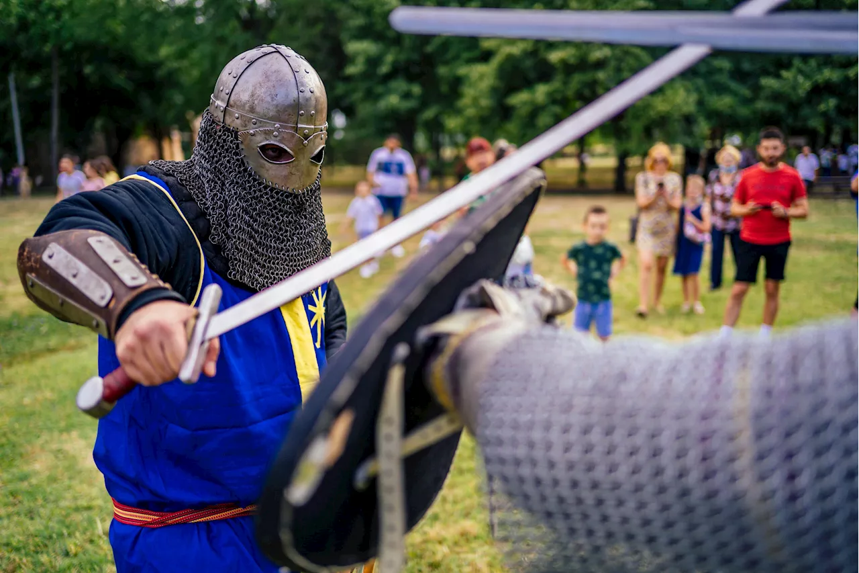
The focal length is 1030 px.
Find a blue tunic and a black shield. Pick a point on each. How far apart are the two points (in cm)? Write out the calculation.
Blue tunic: at (209, 438), depth: about 165.6 cm
Black shield: at (364, 385), depth: about 113.0 cm
Offset in the image plane: about 31.4 cm
Depth offset = 165.6 - 113.0 = 52.6 cm
Total distance = sqrt(offset in the image plane^2 + depth offset^2) = sqrt(31.4^2 + 52.6^2) = 61.3 cm
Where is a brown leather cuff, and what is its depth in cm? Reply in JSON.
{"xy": [83, 277], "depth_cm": 134.7}
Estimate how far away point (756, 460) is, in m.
1.014
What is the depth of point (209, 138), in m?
1.846
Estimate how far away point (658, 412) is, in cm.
104.7
